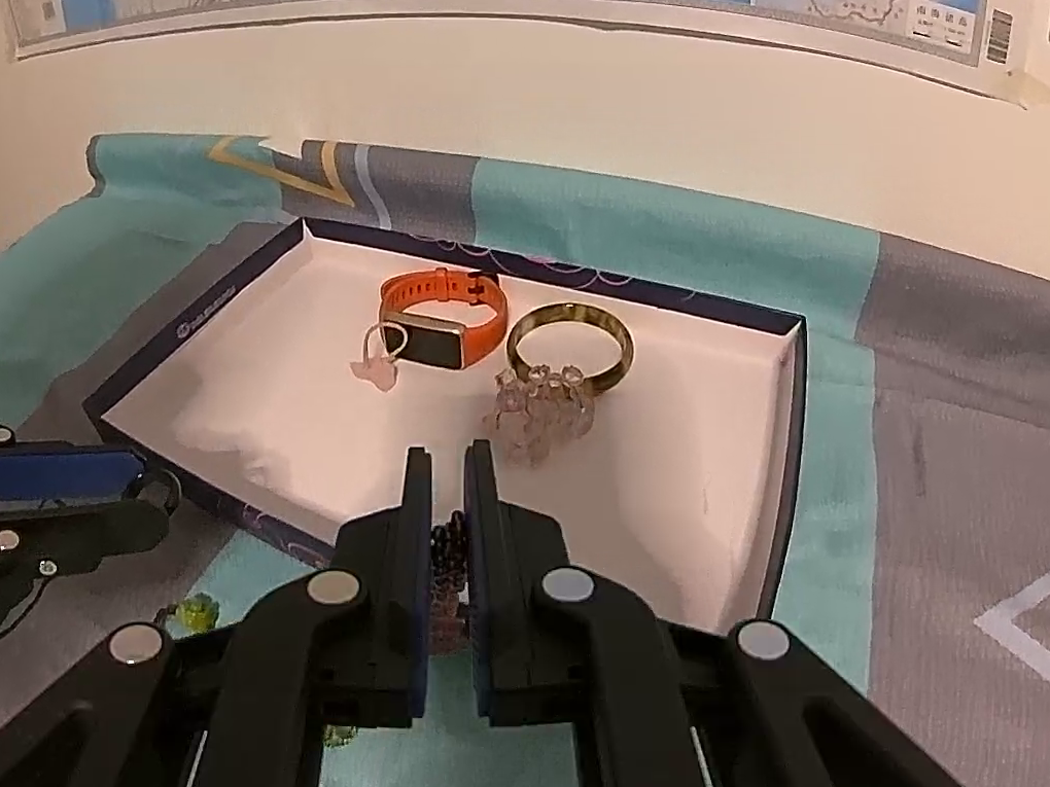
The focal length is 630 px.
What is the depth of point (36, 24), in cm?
56.0
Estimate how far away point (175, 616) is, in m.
0.205
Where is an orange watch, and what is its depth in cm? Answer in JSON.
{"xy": [424, 338], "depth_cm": 30.3}
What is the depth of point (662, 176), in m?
0.358
